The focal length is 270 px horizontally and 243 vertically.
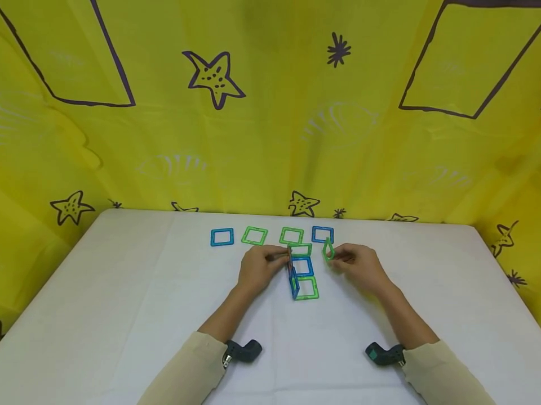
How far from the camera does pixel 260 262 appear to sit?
21.19 inches

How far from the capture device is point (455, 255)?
23.94 inches

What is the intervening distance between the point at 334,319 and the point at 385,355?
0.106 meters

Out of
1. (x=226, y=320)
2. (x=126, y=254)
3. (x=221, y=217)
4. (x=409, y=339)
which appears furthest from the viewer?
(x=221, y=217)

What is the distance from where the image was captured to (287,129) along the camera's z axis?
0.518 meters

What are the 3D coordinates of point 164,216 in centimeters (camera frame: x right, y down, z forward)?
(-28.1, 4.2, 72.8)

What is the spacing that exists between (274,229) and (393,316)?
342mm

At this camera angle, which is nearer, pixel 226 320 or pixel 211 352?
pixel 211 352

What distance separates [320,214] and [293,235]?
0.102m

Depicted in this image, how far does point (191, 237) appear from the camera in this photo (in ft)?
2.196

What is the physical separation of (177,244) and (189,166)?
0.209 m

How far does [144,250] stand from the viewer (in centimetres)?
64.2

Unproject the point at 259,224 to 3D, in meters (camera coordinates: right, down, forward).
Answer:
(-0.027, 0.064, 0.694)

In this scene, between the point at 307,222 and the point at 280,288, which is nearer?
the point at 280,288

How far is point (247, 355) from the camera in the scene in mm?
445

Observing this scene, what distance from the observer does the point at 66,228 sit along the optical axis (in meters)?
0.666

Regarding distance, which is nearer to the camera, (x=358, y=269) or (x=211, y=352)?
(x=211, y=352)

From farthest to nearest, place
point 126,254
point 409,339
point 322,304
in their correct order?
point 126,254, point 322,304, point 409,339

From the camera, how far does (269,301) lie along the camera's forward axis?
53.9 cm

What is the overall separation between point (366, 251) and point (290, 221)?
9.57 inches

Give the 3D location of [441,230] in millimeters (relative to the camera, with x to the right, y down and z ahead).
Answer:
(448, 82, 671)

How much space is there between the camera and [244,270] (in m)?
0.552

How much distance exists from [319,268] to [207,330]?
0.264 m
